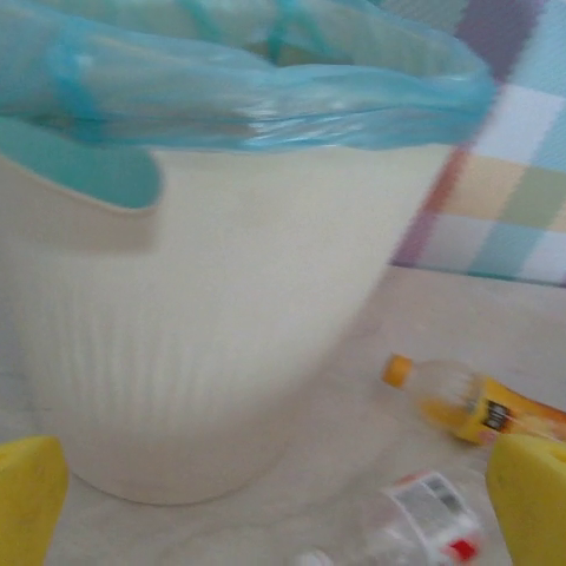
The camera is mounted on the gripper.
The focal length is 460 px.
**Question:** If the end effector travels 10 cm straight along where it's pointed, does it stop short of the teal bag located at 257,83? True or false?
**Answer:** False.

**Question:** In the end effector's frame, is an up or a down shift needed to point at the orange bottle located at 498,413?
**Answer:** Down.

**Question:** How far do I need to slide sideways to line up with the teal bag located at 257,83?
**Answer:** Left 0.5 cm.

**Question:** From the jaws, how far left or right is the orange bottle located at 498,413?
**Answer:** Right 19.3 cm.

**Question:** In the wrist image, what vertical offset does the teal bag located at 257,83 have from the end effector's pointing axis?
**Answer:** Up 6.7 cm.

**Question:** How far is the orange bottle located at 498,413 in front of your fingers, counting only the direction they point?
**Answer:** 23.7 cm.

